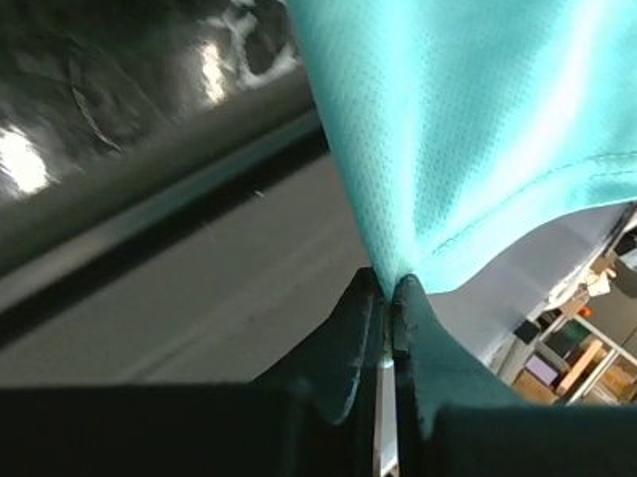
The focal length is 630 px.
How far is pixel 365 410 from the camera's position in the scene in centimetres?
7.3

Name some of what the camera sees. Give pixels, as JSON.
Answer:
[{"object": "teal cloth", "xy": [522, 18]}]

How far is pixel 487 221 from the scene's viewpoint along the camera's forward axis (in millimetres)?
172

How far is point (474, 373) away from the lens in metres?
0.085

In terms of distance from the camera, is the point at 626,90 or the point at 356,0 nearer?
the point at 356,0

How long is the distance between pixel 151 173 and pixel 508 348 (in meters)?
0.681

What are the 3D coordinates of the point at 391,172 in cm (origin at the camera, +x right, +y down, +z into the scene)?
(1.7, -1.5, 14.2)

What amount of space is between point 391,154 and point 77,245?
0.086 m

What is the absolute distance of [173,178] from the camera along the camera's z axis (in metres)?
0.180

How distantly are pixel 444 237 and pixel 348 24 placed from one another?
60mm

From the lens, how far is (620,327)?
468.9 cm

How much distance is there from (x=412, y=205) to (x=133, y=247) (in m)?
0.085

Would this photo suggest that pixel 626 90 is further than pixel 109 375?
No

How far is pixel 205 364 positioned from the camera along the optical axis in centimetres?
25.2

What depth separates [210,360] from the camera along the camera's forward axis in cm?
25.3

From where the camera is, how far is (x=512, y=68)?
161 mm

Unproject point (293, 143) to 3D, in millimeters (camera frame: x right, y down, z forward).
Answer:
(-8, -32, 211)

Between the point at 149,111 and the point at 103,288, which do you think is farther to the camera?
the point at 103,288
